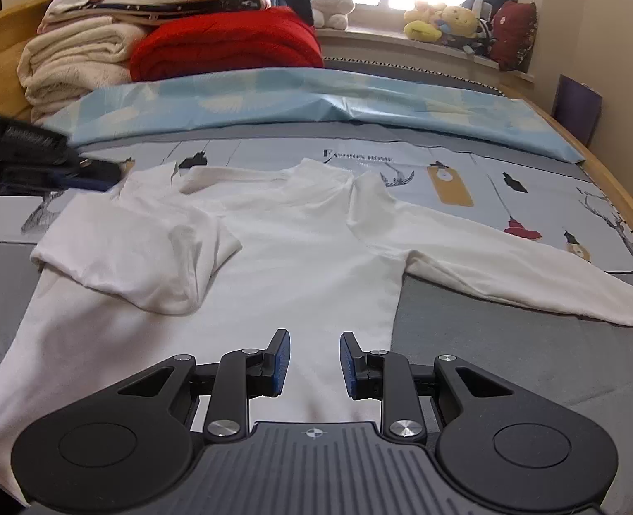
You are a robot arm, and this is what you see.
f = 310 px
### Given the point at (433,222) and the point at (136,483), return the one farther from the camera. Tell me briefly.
The point at (433,222).

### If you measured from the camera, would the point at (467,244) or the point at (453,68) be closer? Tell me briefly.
Looks like the point at (467,244).

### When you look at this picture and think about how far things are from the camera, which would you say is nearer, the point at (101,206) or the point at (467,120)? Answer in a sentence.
The point at (101,206) is in front.

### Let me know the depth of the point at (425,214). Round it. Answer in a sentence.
The depth is 0.41 m.

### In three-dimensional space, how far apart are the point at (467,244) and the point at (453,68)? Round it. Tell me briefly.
Best guess: 1.12 m.

